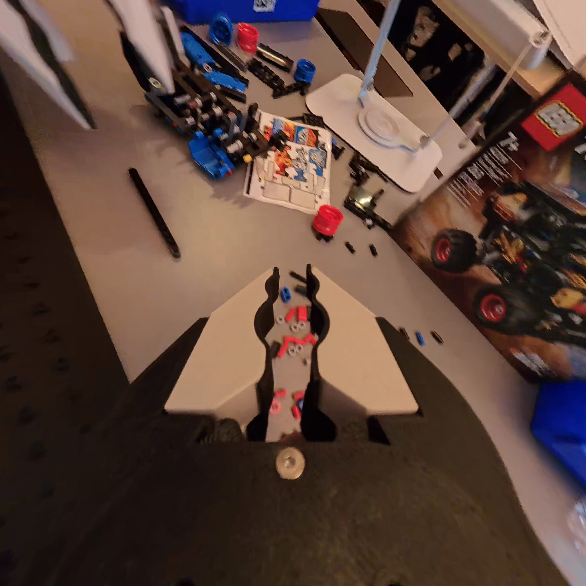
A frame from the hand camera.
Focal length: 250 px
| distance from the surface at 342,183 to the surface at 162,52 | 238 mm |
| the surface at 140,327 depth value | 201 mm |
| the surface at 162,52 camera range | 152 mm |
| the surface at 136,218 depth estimate | 232 mm |
| depth order the surface at 342,183 vs the surface at 561,312 - farther | The surface at 342,183 |
| viewer distance to the surface at 507,414 | 281 mm |
| measured depth of the surface at 543,375 | 290 mm |
| estimated 3D distance, the surface at 561,312 to the surface at 543,375 | 99 mm |
